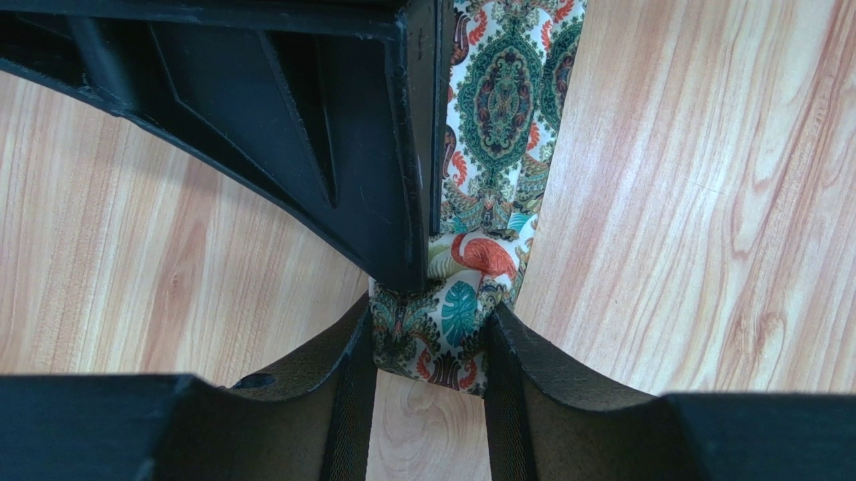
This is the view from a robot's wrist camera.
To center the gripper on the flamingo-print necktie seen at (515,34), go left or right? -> right
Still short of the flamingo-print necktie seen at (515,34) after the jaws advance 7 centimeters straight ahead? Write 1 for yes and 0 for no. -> 0
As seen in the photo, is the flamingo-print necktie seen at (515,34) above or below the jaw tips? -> above
